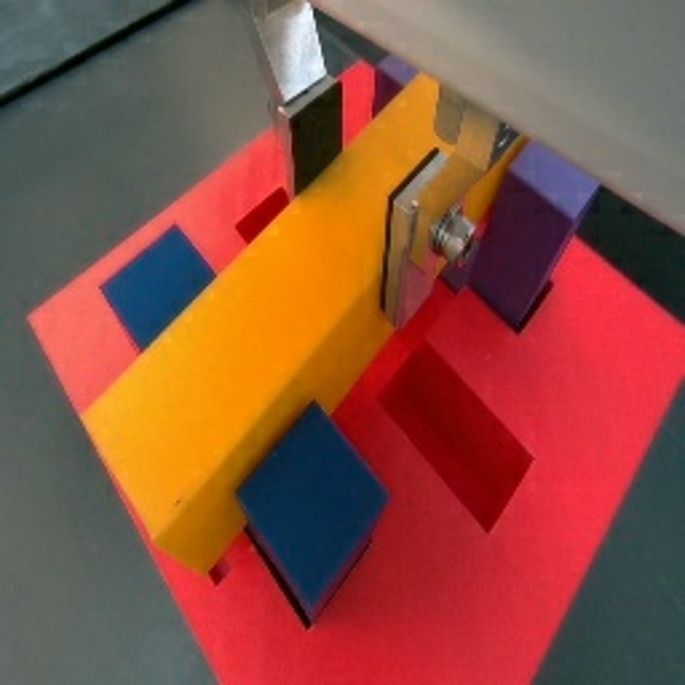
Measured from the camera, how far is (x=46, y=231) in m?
0.284

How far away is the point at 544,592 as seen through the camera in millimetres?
154

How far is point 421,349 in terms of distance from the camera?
203 millimetres

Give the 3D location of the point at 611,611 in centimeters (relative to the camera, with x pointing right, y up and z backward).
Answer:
(13.6, -9.9, -20.3)

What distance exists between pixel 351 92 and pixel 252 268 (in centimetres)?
17.8

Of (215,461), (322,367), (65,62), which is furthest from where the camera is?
(65,62)

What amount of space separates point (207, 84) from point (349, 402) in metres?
0.269

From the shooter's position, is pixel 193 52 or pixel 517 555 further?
pixel 193 52

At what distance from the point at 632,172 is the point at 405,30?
3.8cm

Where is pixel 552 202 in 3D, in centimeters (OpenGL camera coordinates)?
(8.1, 3.9, -15.5)

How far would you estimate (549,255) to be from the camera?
0.542ft

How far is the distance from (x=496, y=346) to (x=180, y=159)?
249 mm

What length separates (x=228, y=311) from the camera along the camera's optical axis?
11.9cm

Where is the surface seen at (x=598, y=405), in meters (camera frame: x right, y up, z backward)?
(0.117, -0.021, -0.184)

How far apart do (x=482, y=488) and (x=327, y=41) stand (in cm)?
31.4

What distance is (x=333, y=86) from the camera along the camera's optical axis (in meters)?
0.130

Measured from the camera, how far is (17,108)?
33.2 cm

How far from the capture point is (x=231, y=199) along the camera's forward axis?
228 millimetres

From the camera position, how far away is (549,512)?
0.165 meters

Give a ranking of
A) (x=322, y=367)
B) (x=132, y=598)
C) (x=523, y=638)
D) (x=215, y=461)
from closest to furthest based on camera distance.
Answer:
(x=215, y=461) < (x=322, y=367) < (x=523, y=638) < (x=132, y=598)

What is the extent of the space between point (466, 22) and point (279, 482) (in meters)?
0.088

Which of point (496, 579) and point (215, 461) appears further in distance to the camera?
point (496, 579)

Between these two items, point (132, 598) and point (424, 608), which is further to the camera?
point (132, 598)
